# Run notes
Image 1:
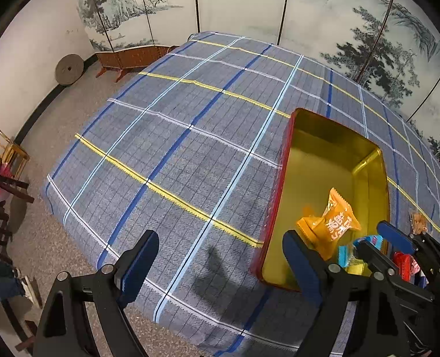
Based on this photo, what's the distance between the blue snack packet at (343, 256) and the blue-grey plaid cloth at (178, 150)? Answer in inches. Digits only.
10.5
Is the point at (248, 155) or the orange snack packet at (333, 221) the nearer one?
orange snack packet at (333, 221)
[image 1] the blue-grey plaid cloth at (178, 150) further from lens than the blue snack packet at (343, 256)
Yep
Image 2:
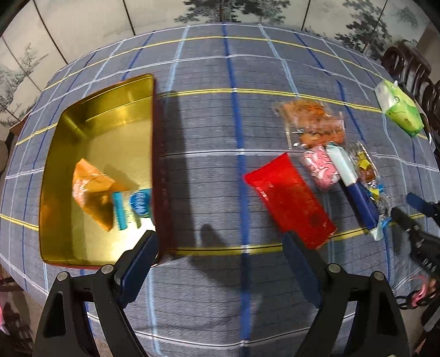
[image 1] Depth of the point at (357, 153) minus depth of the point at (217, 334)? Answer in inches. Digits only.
3.7
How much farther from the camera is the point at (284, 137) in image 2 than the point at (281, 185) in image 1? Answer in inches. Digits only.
1.5
